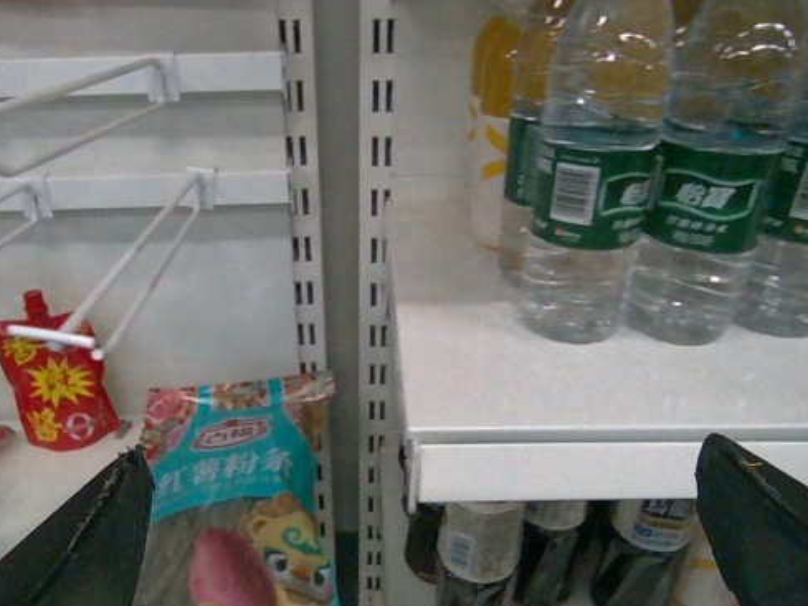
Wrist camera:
how far forward along the tool axis is the teal snack bag relative to the finger tips
Give it in m. Round it.
Answer:
~0.26 m.
Find the left/right offset of the teal snack bag relative to the tips of the gripper. Give it in m. Round it.
Answer:
0.09 m to the left.
